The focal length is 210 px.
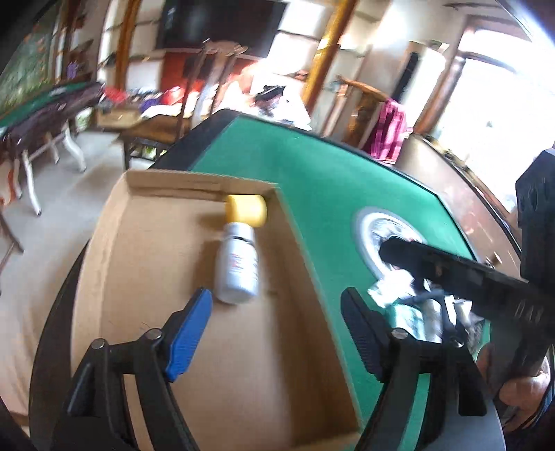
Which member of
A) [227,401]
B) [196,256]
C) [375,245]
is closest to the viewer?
[227,401]

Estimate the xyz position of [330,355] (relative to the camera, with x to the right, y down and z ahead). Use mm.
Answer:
(45, 102, 155)

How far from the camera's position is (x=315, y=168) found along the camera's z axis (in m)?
0.44

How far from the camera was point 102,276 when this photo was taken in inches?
5.83

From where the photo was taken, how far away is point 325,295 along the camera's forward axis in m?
0.23

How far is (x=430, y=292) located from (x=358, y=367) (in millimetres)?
162

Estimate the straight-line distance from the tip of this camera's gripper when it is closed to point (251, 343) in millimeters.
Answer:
73

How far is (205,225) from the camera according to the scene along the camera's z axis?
23.7cm

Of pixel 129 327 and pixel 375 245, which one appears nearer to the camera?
pixel 129 327

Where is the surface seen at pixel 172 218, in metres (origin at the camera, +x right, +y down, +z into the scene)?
(-0.121, -0.019, 0.227)

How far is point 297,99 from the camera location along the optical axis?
5.335 ft

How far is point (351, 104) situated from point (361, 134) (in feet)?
0.80

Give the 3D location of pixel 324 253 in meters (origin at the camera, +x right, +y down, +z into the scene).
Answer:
(0.064, 0.025, 0.279)

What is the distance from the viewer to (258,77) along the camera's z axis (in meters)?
1.69

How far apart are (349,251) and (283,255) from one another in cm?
11.2

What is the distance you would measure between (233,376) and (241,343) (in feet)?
0.10

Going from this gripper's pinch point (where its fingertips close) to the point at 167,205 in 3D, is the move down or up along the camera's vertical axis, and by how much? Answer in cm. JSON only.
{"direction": "up", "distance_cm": 7.0}

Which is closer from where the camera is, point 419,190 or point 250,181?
point 250,181

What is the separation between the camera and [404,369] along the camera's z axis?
2.04 inches

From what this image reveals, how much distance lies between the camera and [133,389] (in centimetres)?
10.3

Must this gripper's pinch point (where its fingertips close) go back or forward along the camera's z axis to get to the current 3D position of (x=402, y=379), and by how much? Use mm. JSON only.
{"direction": "back", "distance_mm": 82}

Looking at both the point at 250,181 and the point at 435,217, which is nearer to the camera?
the point at 250,181

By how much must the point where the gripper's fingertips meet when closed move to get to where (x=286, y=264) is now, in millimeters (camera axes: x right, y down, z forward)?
(11, -1, 102)

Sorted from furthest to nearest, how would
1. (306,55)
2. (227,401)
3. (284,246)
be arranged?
(306,55) → (284,246) → (227,401)

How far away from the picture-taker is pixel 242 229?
0.21 m

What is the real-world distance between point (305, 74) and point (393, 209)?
192.0 centimetres

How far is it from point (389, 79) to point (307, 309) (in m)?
2.20
